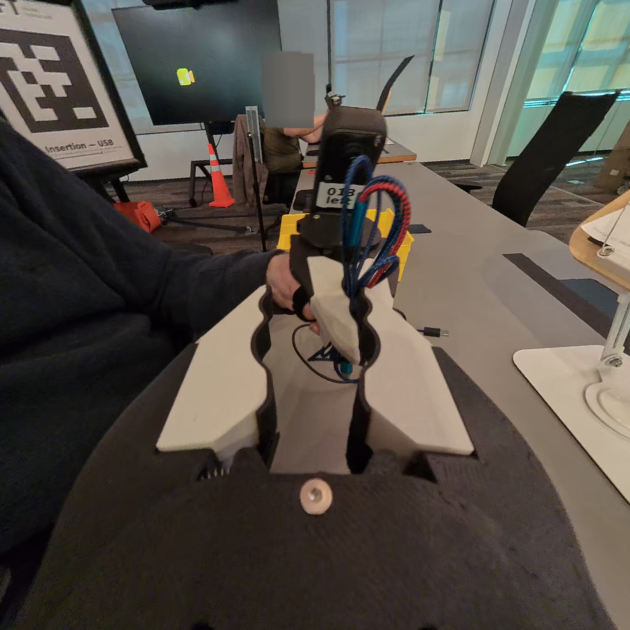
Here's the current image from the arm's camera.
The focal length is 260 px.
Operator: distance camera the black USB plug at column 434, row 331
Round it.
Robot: 0.43 m
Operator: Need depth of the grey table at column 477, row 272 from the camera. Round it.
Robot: 0.61 m
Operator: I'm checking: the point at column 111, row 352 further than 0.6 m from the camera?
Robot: no
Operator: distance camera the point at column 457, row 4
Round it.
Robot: 3.58 m
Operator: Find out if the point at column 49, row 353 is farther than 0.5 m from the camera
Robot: no
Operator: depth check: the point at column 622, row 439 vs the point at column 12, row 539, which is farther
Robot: the point at column 622, row 439
